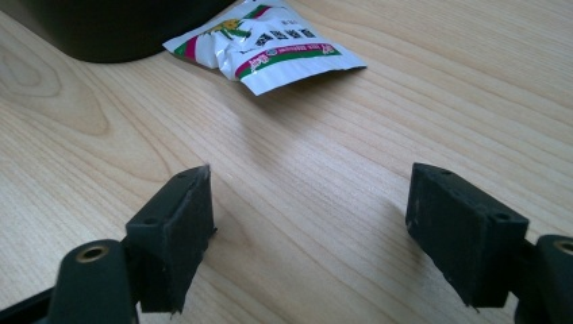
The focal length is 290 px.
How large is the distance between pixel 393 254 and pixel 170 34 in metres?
0.143

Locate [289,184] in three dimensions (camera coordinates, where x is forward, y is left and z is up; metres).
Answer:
(0.114, -0.002, -0.009)

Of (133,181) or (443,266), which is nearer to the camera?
(443,266)

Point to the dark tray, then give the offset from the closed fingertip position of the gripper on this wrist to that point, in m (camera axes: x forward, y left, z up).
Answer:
(115,26), offset (0.018, 0.085, 0.067)

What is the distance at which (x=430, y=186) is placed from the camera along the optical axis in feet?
0.259

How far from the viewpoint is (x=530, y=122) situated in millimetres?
129

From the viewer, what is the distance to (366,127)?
12.7 cm

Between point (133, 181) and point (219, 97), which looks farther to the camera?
point (219, 97)

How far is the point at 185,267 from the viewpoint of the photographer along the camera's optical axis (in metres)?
0.069

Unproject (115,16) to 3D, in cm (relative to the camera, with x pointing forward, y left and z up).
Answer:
(12.7, 7.4, 6.3)

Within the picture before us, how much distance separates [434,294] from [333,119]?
0.076 m

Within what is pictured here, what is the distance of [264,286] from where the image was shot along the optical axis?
96 mm

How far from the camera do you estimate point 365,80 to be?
14.1cm

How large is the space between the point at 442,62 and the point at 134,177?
153 millimetres

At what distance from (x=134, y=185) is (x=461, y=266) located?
111 millimetres

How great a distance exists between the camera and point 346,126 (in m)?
0.128

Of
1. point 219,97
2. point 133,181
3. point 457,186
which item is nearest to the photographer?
point 457,186

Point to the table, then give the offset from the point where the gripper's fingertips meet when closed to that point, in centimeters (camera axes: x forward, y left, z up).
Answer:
(418,95), offset (2.4, -5.3, 3.8)

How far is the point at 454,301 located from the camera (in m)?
0.094

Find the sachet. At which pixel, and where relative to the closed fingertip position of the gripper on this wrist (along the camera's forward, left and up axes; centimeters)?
(266, 45), offset (0.5, 1.6, 5.3)
